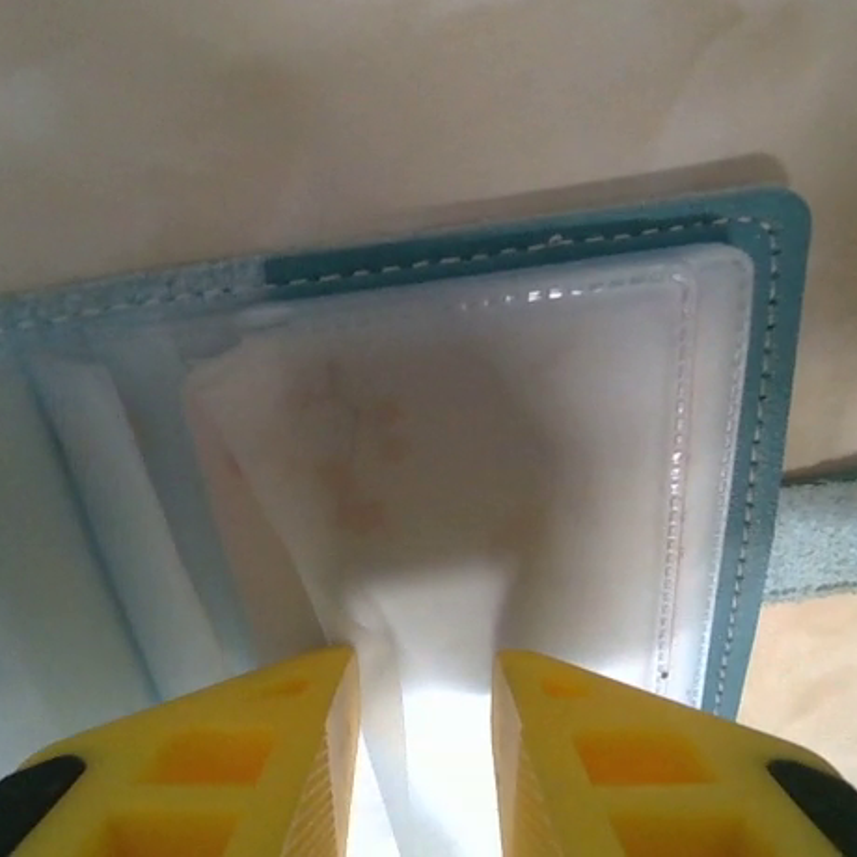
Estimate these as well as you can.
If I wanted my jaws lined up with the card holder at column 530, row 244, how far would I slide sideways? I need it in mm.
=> right 11 millimeters
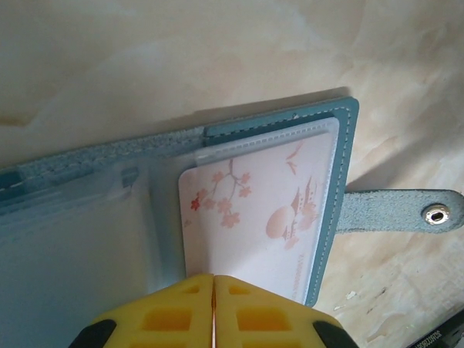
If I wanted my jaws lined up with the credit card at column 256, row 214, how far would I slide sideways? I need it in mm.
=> right 13 millimeters
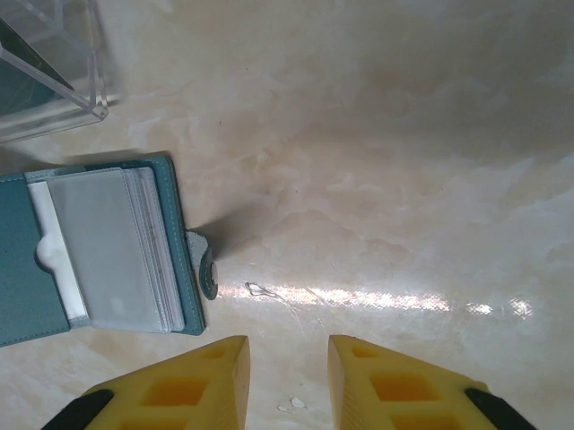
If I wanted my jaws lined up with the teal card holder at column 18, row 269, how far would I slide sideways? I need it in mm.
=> left 163 millimeters
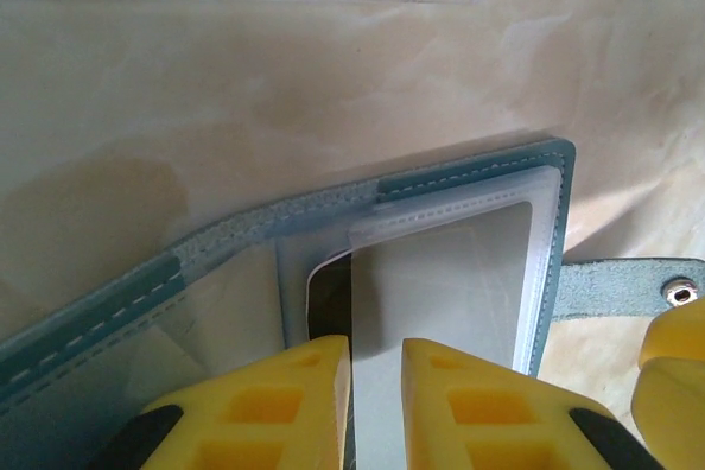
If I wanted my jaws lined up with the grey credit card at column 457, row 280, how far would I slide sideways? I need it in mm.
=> right 19 millimeters
